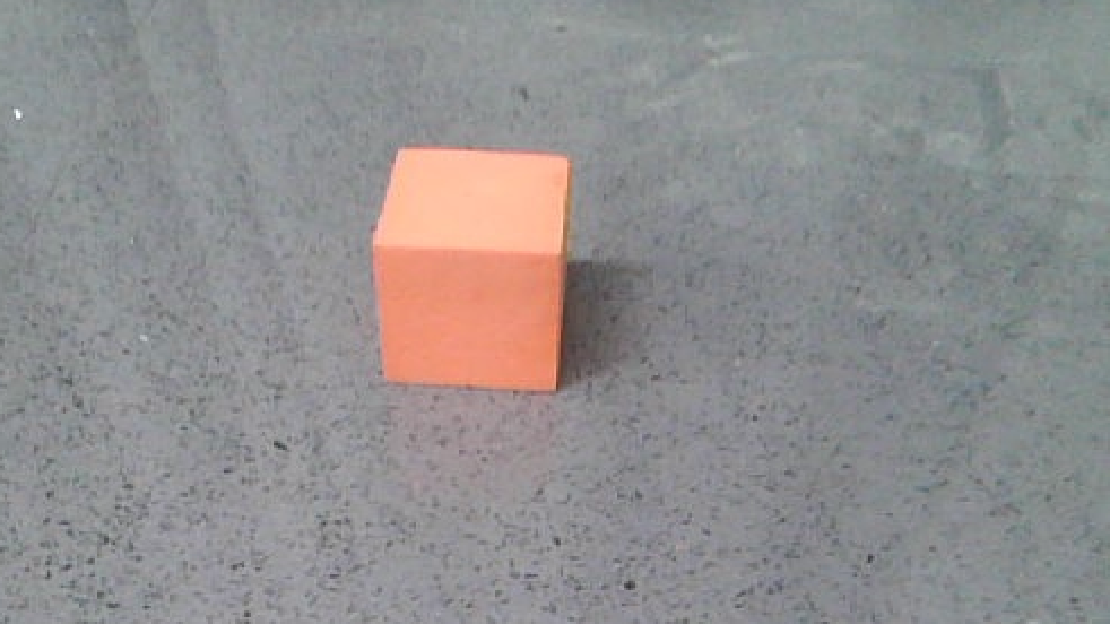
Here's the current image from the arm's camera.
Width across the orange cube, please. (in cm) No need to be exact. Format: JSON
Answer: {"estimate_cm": 6}
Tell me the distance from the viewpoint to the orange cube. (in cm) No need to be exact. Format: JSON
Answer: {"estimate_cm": 36}
